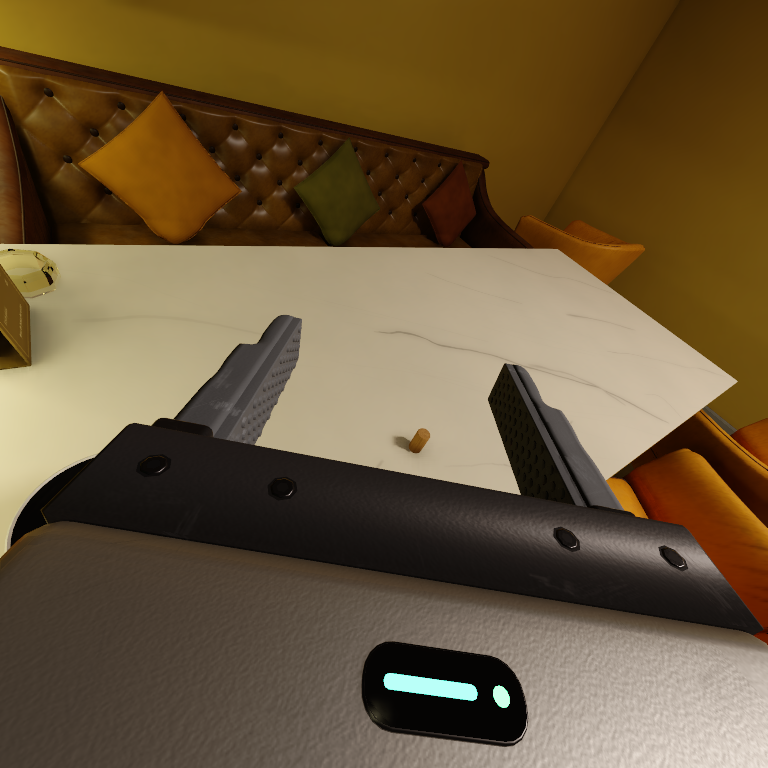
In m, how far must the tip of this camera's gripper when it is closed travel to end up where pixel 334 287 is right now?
0.749

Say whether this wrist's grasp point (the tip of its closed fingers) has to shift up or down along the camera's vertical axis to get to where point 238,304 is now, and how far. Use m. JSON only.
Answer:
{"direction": "up", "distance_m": 0.150}

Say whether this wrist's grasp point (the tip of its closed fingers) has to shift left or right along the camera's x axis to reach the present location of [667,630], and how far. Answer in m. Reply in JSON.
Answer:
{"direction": "right", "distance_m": 0.035}

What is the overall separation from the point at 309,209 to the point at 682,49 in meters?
2.628

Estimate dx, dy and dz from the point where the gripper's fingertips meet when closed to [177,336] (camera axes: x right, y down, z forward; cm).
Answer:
(-36.3, -7.2, 45.6)

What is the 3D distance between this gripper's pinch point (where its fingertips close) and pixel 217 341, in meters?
0.568

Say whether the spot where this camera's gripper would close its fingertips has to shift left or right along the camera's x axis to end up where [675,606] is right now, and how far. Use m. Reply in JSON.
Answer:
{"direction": "right", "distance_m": 0.039}

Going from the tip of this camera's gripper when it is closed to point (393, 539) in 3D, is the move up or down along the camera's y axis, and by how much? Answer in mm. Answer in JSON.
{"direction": "down", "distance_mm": 34}

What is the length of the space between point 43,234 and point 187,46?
841mm

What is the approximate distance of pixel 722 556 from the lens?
888 mm

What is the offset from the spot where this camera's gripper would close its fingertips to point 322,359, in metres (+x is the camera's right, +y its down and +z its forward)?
(-0.125, -0.037, 0.524)

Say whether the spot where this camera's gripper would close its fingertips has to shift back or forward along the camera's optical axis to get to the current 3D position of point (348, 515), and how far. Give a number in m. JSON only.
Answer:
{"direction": "back", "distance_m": 0.095}

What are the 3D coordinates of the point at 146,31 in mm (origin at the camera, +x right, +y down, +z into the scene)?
(-796, -1181, 1180)

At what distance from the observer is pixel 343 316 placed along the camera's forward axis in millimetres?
788

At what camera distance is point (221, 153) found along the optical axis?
4.336 feet

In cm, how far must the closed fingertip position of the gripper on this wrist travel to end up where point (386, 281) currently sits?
84.1

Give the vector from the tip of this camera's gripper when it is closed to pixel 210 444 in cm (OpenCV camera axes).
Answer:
(-3.8, 2.1, -8.9)

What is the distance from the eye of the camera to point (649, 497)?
1068 millimetres

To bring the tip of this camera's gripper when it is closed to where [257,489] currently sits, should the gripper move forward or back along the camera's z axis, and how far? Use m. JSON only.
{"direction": "back", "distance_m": 0.095}

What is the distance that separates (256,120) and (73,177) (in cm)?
64.1
